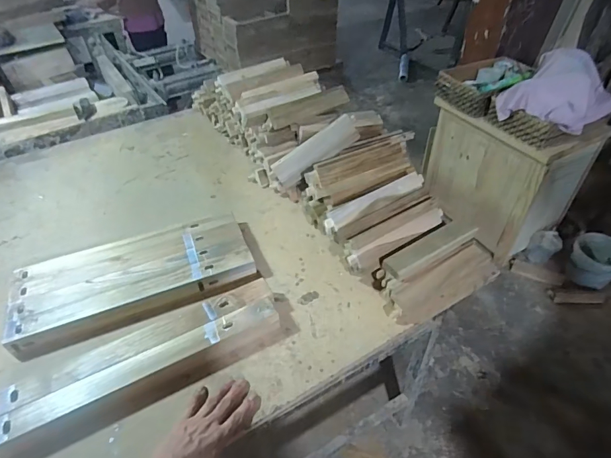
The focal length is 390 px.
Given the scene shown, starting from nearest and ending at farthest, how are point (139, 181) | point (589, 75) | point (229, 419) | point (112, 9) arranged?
point (229, 419) < point (139, 181) < point (589, 75) < point (112, 9)

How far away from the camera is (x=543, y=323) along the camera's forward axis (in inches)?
62.25

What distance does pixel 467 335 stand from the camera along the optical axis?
1.606m

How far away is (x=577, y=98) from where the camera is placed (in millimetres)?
1409

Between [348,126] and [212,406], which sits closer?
[212,406]

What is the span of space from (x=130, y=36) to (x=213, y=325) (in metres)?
2.317

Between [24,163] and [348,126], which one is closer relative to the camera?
[348,126]

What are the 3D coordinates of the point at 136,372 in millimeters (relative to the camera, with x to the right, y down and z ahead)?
(-269, 229, 626)

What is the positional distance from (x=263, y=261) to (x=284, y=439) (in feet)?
2.578

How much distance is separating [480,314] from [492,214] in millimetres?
471

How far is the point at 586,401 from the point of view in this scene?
4.697ft

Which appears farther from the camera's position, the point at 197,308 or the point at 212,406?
the point at 197,308

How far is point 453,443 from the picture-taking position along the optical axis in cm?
131.9

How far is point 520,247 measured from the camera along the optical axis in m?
1.809

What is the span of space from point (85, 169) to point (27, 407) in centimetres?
70.1

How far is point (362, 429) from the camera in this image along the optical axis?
1.163m

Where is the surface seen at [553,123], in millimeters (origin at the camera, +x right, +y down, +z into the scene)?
(897, -381, 1421)

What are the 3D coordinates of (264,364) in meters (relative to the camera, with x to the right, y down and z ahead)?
(-0.071, 0.233, 0.679)

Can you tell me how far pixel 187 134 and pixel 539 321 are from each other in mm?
1508

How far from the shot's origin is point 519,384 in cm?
139.9

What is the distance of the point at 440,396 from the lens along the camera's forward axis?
4.746 ft

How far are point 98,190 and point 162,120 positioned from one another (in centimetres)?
37.6

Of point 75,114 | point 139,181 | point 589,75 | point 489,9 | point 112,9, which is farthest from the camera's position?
point 112,9
